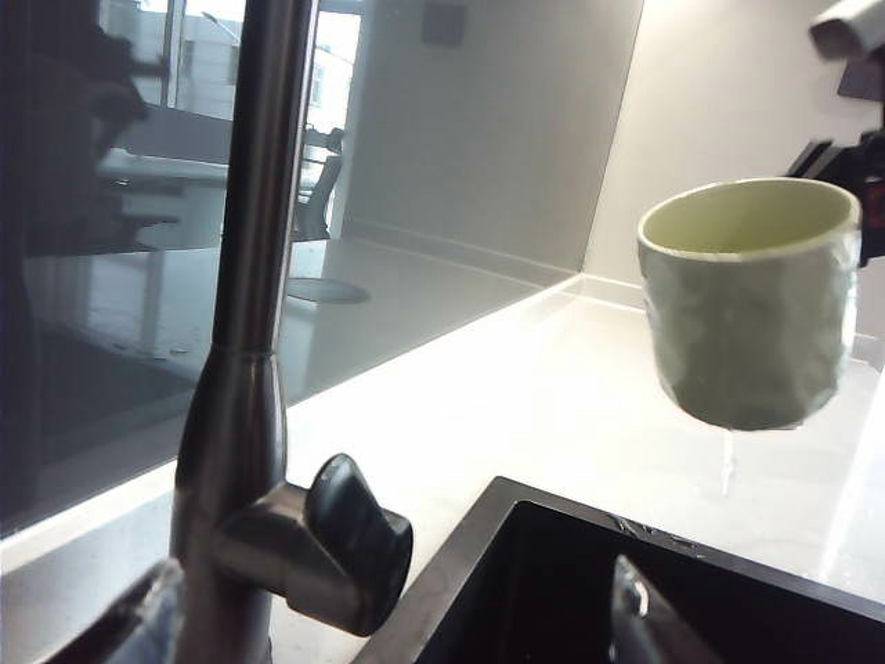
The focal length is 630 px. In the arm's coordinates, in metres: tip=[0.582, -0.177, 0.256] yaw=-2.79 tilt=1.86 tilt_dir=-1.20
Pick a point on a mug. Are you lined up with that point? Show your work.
Mug: at (754, 303)
Going straight down, the gripper lands: below the picture
Gap right in the picture ≈ 0.134 m
Gap up in the picture ≈ 0.176 m
Picture right, in the arm's axes = (cos(yaw), sin(yaw)) = (cos(-2.79), sin(-2.79)) = (-0.939, -0.344)
Picture up, in the arm's axes = (-sin(yaw), cos(yaw)) = (0.344, -0.939)
Move = gap right × picture right + gap up × picture up = 0.134 × (-0.939, -0.344) + 0.176 × (0.344, -0.939) = (-0.065, -0.211) m
New position = tip + move = (0.582, -0.177) + (-0.065, -0.211) = (0.517, -0.388) m
Length of the move = √((-0.065)² + (-0.211)²) = 0.221 m
Lined up (within 0.02 m)? 0.221 ≥ 0.02, so no
